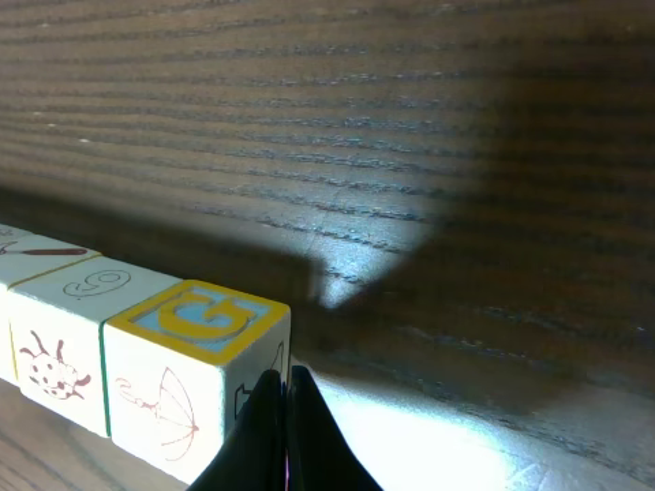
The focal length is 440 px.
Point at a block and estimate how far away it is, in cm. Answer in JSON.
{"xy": [194, 343], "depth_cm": 8.3}
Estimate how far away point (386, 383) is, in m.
0.096
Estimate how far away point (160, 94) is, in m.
0.105
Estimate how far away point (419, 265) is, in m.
0.086
